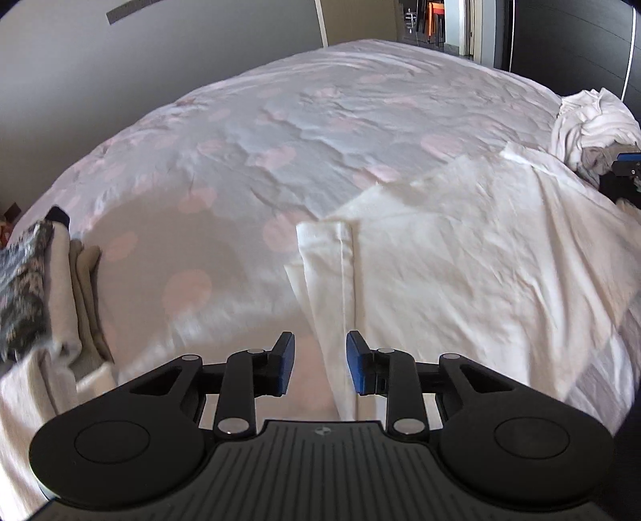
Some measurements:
- I need the actual distance from the white shirt at (461, 273) to the bed at (248, 132), not the on-screen one. Use cm.
- About 49.7 centimeters apart.
- If I'm looking through this camera, how far away is the spot at (81, 202)? Use cm.
- I'd say 55.0 centimeters.
- The bed at (248, 132) closer than 80 centimeters to the lens? True or false?
- true
